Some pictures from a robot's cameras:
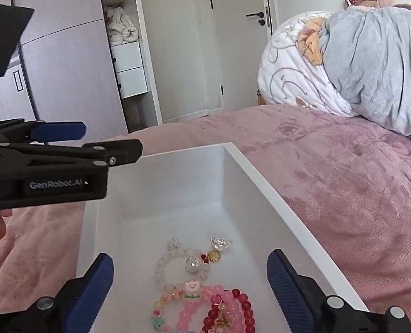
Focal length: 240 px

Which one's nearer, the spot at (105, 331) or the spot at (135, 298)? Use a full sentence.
Of the spot at (105, 331) and the spot at (135, 298), the one in front from the camera's view is the spot at (105, 331).

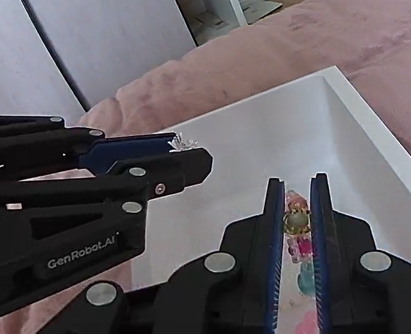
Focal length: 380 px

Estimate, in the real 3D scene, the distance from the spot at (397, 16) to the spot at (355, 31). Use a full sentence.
The actual distance between the spot at (397, 16) and the spot at (355, 31) is close to 7.2 centimetres.

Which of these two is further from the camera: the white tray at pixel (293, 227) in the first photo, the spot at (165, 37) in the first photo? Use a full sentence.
In terms of distance to the camera, between the white tray at pixel (293, 227) in the first photo and the spot at (165, 37) in the first photo the larger belongs to the spot at (165, 37) in the first photo.

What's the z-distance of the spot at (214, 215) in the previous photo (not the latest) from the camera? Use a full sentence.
Relative to the camera, the spot at (214, 215) in the previous photo (not the latest) sits at a depth of 33.9 centimetres.

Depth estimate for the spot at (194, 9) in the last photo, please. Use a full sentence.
Along the camera's viewing axis, the spot at (194, 9) in the last photo is 205.8 centimetres out.

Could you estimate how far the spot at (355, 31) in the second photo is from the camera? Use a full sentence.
In camera coordinates, the spot at (355, 31) in the second photo has a depth of 45.6 centimetres.

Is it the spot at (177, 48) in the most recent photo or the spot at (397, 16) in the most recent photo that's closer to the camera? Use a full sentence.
Between the spot at (177, 48) in the most recent photo and the spot at (397, 16) in the most recent photo, the one closer to the camera is the spot at (397, 16) in the most recent photo.

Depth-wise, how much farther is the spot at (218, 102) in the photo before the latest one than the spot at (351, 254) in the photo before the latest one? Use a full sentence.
The range offset of the spot at (218, 102) in the photo before the latest one beyond the spot at (351, 254) in the photo before the latest one is 232.7 centimetres.

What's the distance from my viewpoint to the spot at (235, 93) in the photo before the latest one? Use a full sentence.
The estimated depth of the spot at (235, 93) in the photo before the latest one from the camera is 231.1 centimetres.

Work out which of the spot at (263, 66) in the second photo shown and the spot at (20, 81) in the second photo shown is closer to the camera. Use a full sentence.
The spot at (263, 66) in the second photo shown and the spot at (20, 81) in the second photo shown differ in depth, and the closer of them is the spot at (263, 66) in the second photo shown.

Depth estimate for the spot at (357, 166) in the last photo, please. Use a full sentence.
The z-distance from the camera to the spot at (357, 166) in the last photo is 28.7 centimetres.

